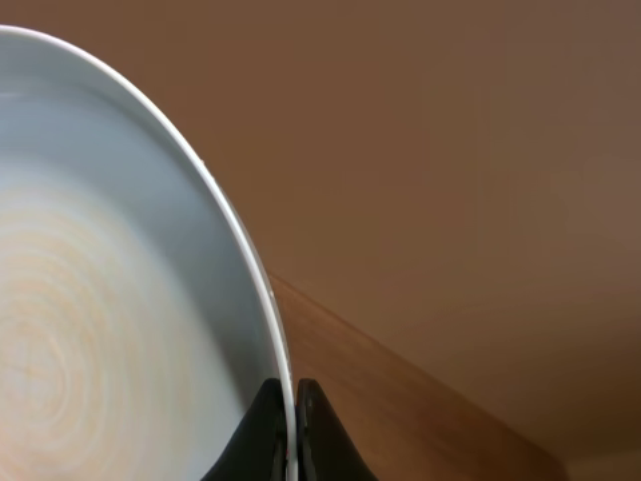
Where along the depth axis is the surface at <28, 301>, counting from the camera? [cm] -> About 12.3 cm from the camera.
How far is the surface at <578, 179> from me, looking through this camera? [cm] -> Roughly 45.4 cm.
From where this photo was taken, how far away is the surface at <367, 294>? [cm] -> Around 57.6 cm.
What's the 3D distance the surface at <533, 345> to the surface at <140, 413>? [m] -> The distance is about 0.636 m.
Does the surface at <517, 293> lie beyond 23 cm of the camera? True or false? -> true
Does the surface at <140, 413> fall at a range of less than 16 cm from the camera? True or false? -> true
